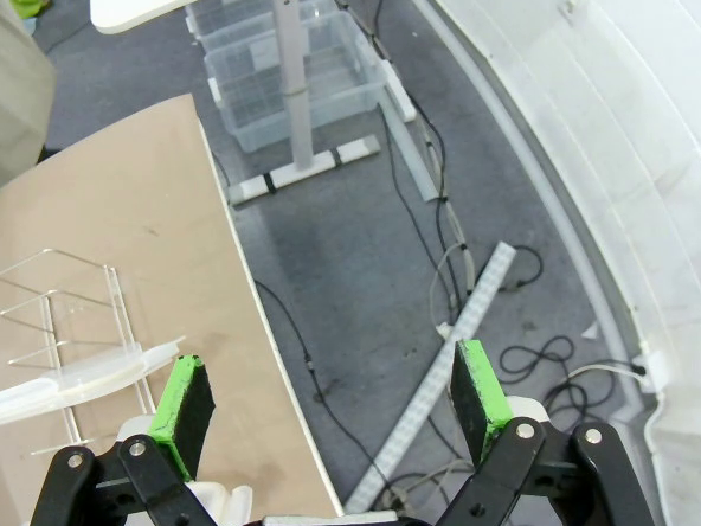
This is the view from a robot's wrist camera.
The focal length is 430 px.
1. The spot at x=11, y=347 — depth?
A. 0.34 meters
B. 0.22 meters
A.
2. I'm trying to tell which is farther from the camera, the spot at x=476, y=84 or the spot at x=413, y=335.
A. the spot at x=476, y=84
B. the spot at x=413, y=335
A.
3. How much is the distance from the spot at x=368, y=434 to the spot at x=343, y=15?
A. 0.66 meters
B. 1.41 meters
B.
4. Could you check which is nearer to the camera, the spot at x=368, y=434 or the spot at x=411, y=181?
A. the spot at x=411, y=181
B. the spot at x=368, y=434
B.
5. How much distance lies between the spot at x=411, y=181 and the spot at x=250, y=212, point to point?
A. 0.25 meters
B. 0.54 meters
B.
6. How far does the spot at x=343, y=15 lie from the point of view of this shot?
A. 1.39 meters
B. 2.42 meters
C. 4.21 meters
D. 7.33 meters
A.
